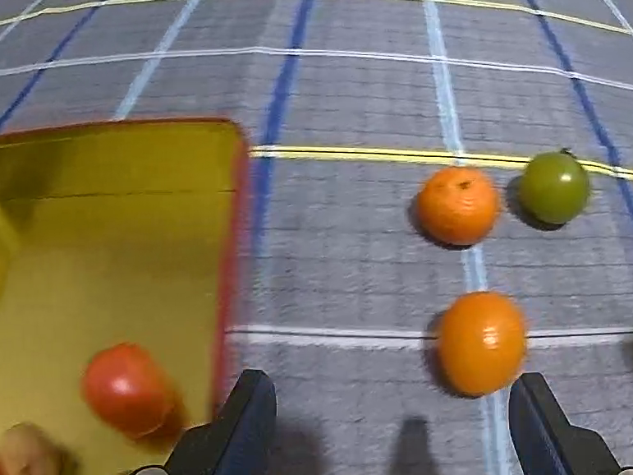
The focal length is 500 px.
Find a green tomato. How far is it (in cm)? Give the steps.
Pixel: (553, 184)
Opposite edges: (528, 162), (580, 213)
Span in pixels = √((580 − 528)² + (213 − 162)²) = 73 px
Actual span ≈ 3.6 cm
Distance = focal length × actual span / span in pixels = 500 × 3.6 / 73 = 24.7 cm
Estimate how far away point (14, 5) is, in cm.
39.4
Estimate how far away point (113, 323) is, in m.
0.196
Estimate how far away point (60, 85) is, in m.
0.300
